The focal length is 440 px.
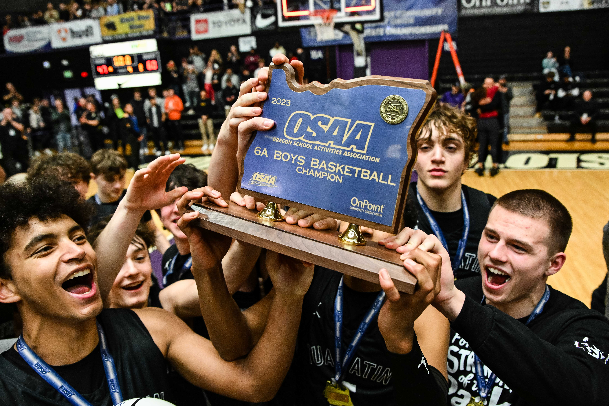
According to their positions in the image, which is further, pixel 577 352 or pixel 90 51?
pixel 90 51

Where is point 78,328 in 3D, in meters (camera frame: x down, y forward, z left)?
(0.48, 1.68, 0.87)

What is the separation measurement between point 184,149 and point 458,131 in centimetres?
1216

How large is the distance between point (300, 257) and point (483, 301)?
1032 millimetres

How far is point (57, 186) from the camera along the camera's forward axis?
1.82 metres

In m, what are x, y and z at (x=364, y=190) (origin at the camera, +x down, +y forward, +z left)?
(-0.04, 1.42, -0.19)

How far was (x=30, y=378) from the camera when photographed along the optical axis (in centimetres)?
157

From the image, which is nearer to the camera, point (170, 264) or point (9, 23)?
point (170, 264)

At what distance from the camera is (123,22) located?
49.0 feet

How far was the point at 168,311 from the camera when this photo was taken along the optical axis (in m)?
2.00

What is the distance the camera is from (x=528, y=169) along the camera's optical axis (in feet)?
31.1

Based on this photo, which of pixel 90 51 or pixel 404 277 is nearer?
pixel 404 277

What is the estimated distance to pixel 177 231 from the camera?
103 inches

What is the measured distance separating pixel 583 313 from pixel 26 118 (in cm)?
1633

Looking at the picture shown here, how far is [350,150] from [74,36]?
1729 cm

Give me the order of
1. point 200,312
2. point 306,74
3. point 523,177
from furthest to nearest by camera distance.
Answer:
1. point 306,74
2. point 523,177
3. point 200,312

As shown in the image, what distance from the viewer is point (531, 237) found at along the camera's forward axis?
1.79 meters

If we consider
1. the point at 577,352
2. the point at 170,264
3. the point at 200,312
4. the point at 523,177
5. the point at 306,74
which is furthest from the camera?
the point at 306,74

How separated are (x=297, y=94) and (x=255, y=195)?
40 centimetres

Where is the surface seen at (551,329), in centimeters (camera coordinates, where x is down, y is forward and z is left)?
(49, 168, -95)

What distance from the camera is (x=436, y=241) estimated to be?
4.50 feet

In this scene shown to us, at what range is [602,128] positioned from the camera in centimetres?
1188

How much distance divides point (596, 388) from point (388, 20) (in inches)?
405
